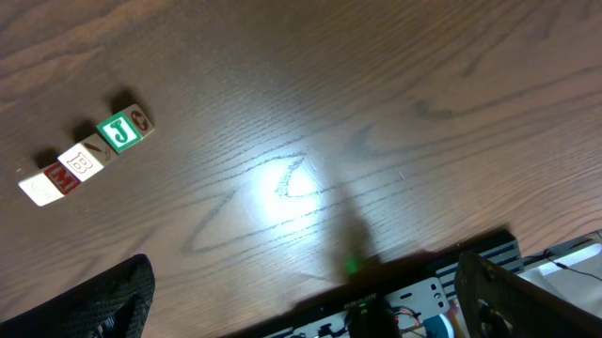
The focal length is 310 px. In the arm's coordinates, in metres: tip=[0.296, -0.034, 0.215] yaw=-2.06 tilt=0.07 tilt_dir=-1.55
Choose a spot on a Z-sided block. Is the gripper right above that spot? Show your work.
Z-sided block: at (88, 156)
Going straight down, the gripper lands at: (285, 115)
Gap right in the picture ≈ -0.184 m
Gap up in the picture ≈ -0.030 m
Picture right, in the arm's axes = (cos(yaw), sin(yaw)) = (cos(-2.06), sin(-2.06)) = (-0.470, -0.883)
Picture up, in the arm's axes = (-sin(yaw), cos(yaw)) = (0.883, -0.470)
Move = gap right · picture right + gap up · picture up = -0.184 · (-0.470, -0.883) + (-0.030) · (0.883, -0.470) = (0.060, 0.177) m
Goal = tip + move = (0.296, -0.034) + (0.060, 0.177) = (0.356, 0.143) m
Length of the move = √(0.060² + 0.177²) = 0.187 m
Lined up (within 0.02 m)? 0.187 ≥ 0.02, so no
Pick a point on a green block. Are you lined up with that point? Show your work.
Green block: at (118, 130)
Going straight down, the gripper lands at: (285, 115)
Gap right in the picture ≈ -0.152 m
Gap up in the picture ≈ -0.005 m
Picture right, in the arm's axes = (cos(yaw), sin(yaw)) = (cos(-2.06), sin(-2.06)) = (-0.470, -0.883)
Picture up, in the arm's axes = (-sin(yaw), cos(yaw)) = (0.883, -0.470)
Move = gap right · picture right + gap up · picture up = -0.152 · (-0.470, -0.883) + (-0.005) · (0.883, -0.470) = (0.067, 0.137) m
Goal = tip + move = (0.296, -0.034) + (0.067, 0.137) = (0.363, 0.103) m
Length of the move = √(0.067² + 0.137²) = 0.153 m
Lined up (within 0.02 m)? 0.153 ≥ 0.02, so no
